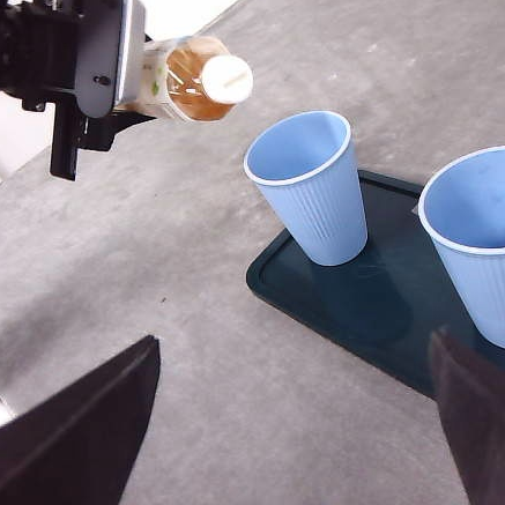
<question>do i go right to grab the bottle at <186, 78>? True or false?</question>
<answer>False.</answer>
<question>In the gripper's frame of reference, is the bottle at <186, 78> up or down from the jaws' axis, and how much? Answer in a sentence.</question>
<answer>For the arm to point straight at the bottle at <186, 78>, its up/down shift in the gripper's own frame is 43mm up.</answer>
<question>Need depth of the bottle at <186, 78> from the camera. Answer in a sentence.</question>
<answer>The distance between the lens and the bottle at <186, 78> is 297mm.</answer>
